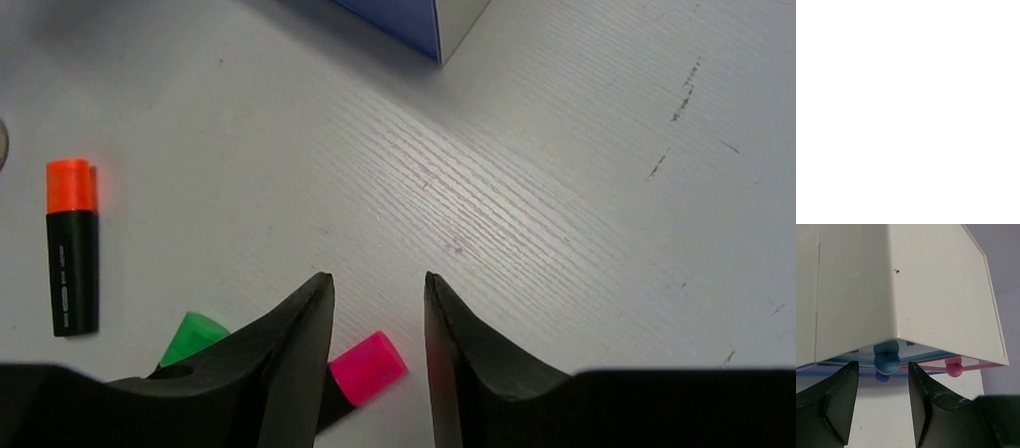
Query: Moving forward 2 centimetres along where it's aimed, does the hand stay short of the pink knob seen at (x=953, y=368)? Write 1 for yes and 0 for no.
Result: 1
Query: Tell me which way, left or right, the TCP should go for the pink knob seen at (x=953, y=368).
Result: right
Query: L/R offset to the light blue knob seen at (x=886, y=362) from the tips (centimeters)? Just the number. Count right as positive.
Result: 0.3
